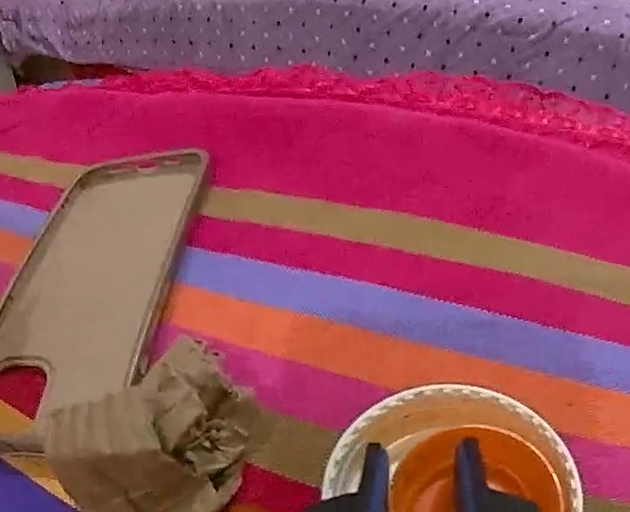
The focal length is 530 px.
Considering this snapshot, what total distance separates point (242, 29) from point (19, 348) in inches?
33.31

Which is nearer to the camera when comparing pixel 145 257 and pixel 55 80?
pixel 145 257

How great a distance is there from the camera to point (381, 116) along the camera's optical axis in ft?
0.78

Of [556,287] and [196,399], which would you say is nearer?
[196,399]

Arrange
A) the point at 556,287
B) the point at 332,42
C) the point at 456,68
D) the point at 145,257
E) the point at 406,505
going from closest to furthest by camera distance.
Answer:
1. the point at 406,505
2. the point at 556,287
3. the point at 145,257
4. the point at 456,68
5. the point at 332,42

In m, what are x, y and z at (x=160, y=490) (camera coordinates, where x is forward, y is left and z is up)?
(0.109, 0.037, -0.051)

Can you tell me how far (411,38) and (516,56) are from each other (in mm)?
166

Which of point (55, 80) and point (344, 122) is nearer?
point (344, 122)

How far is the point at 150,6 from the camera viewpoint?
970 millimetres

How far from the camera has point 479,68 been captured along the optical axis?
74.8cm

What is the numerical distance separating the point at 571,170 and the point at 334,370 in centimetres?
13.2

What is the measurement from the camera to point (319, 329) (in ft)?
0.55

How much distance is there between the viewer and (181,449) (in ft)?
0.36

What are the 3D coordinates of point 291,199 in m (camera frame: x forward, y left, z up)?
(0.216, 0.010, 0.023)

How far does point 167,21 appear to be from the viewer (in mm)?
963

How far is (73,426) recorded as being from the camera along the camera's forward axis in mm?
106

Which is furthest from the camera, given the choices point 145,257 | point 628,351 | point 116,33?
point 116,33

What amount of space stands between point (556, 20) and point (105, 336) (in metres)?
0.74

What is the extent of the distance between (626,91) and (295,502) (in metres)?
0.76

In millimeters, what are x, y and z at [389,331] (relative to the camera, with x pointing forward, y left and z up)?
(163, -23, -24)

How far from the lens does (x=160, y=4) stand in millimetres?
958

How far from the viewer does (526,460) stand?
4.21 inches

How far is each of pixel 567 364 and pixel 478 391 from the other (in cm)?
4.5
